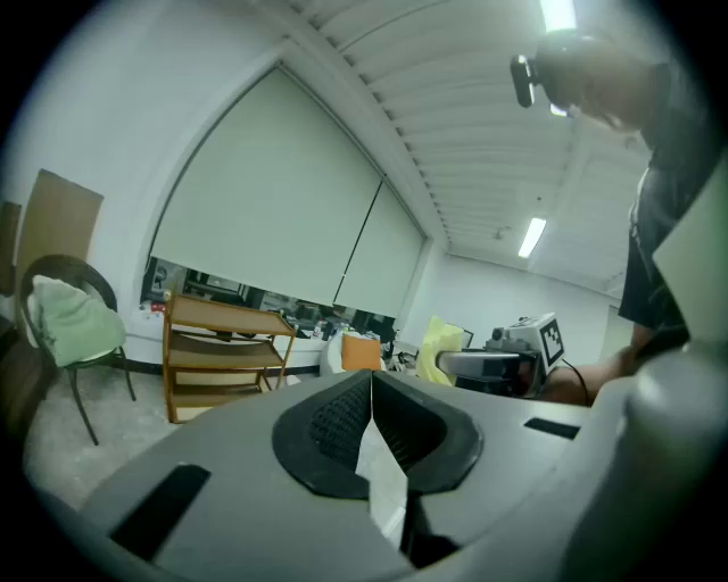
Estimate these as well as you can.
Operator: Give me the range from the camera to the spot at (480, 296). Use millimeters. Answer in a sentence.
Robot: The distance between the lens and the spot at (480, 296) is 3311 mm.
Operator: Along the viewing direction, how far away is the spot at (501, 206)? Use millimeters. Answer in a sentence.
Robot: The range from the camera to the spot at (501, 206) is 1992 mm.
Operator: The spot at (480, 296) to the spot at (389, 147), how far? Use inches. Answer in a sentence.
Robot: The distance from the spot at (480, 296) to the spot at (389, 147) is 128.5 in.
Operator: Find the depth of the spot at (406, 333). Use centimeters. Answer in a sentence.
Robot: In this image, the depth of the spot at (406, 333) is roughly 336.3 cm.
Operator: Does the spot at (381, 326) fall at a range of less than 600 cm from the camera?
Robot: Yes.
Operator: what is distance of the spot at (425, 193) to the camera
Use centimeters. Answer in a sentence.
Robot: Looking through the camera, the spot at (425, 193) is about 245.2 cm away.
